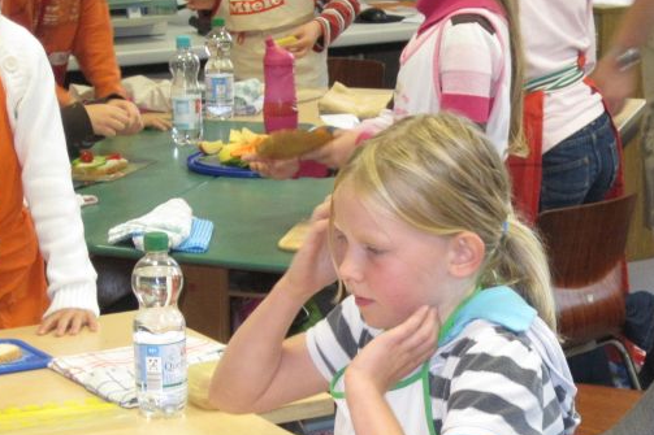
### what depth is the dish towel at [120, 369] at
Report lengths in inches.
107.5 inches

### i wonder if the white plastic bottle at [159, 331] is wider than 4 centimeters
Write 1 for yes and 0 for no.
1

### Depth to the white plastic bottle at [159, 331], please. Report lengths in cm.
268.3 centimeters

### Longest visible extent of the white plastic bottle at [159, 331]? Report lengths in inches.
8.3 inches

